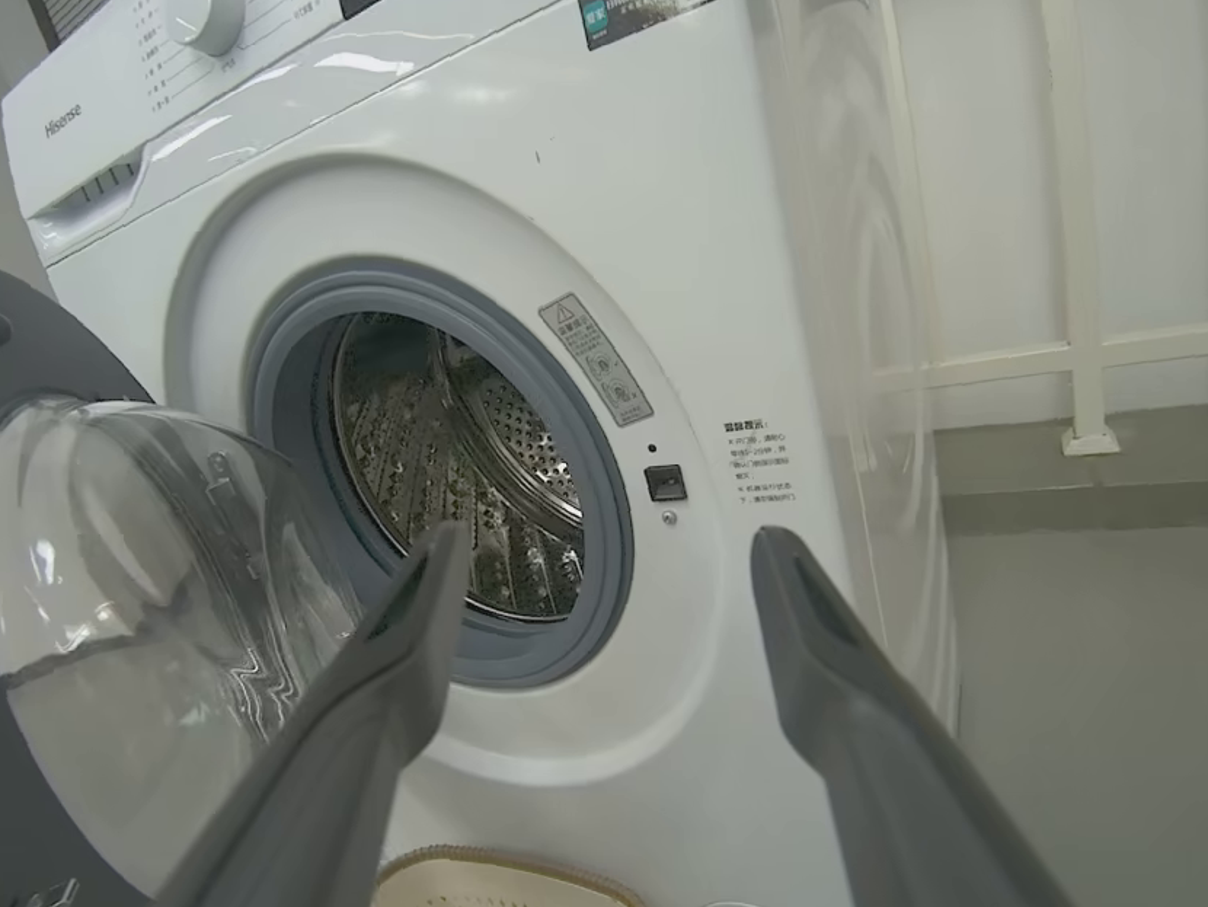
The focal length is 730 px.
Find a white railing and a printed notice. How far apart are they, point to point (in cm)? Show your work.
White railing: at (1077, 358), depth ≈ 101.4 cm
Printed notice: at (754, 441), depth ≈ 35.4 cm
Gap in the image plane ≈ 61.7 cm
Depth gap = 101.4 − 35.4 = 66.0 cm
Straight-line distance = √(gap in the image plane² + depth gap²) = √(61.7² + 66.0²) = 90.3 cm
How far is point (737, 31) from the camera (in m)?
0.286
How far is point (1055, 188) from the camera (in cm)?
97.5
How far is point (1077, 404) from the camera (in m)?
1.037
